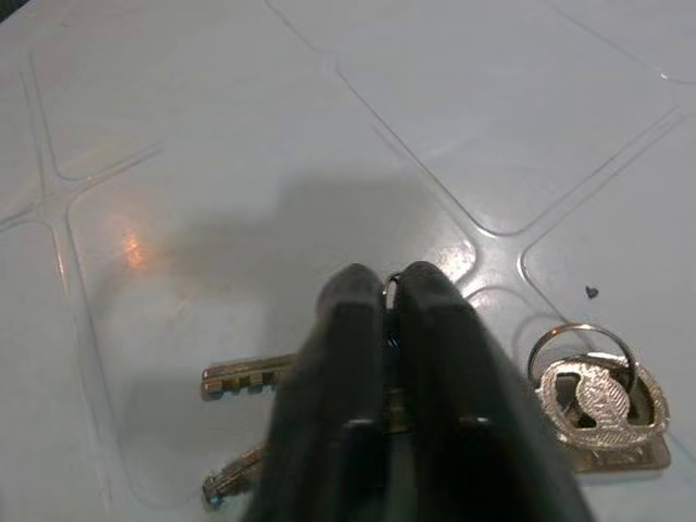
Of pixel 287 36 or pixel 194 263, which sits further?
pixel 287 36

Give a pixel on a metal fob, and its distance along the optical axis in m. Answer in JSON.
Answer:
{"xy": [598, 401], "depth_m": 0.096}

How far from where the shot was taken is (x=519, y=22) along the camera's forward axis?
8.17 inches

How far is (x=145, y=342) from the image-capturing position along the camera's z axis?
0.387 ft

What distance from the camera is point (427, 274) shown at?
0.105 meters

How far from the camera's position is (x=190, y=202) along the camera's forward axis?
148 mm

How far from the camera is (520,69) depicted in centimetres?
18.4

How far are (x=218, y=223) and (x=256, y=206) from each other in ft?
0.044

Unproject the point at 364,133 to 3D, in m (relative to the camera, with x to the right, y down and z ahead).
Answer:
(0.006, -0.047, 0.164)

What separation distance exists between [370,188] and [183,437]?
0.092 metres

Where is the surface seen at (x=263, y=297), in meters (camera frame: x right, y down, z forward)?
(-0.024, 0.011, 0.124)

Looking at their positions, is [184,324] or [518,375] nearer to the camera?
[518,375]

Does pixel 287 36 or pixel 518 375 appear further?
pixel 287 36

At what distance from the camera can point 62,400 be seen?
0.110 meters

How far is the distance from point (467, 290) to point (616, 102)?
0.358 ft

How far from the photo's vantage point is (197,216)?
0.144m

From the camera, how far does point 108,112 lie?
0.182 meters
